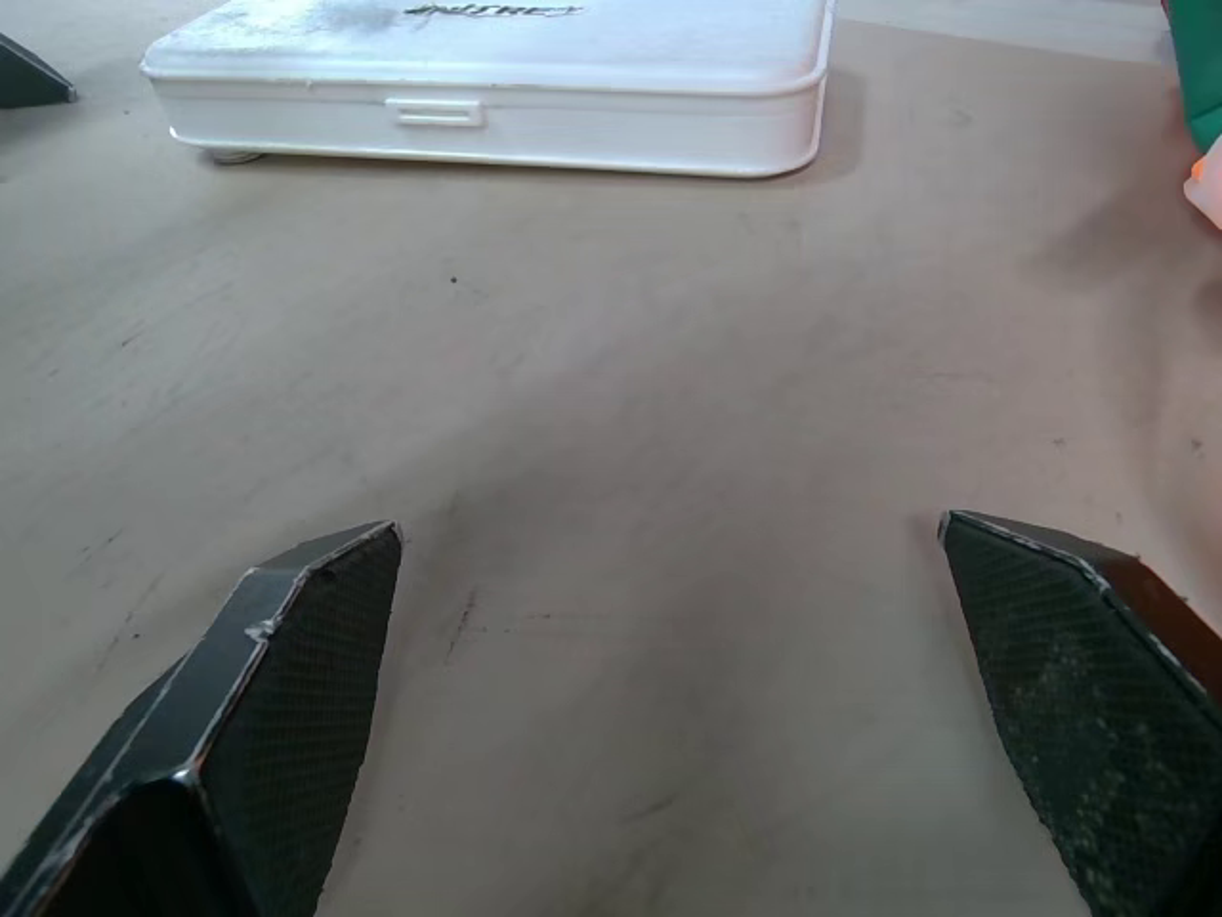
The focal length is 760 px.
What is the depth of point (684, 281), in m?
0.16
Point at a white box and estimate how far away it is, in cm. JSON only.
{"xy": [501, 79], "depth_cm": 17.7}
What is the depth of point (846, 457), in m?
0.12
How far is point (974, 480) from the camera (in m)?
0.12
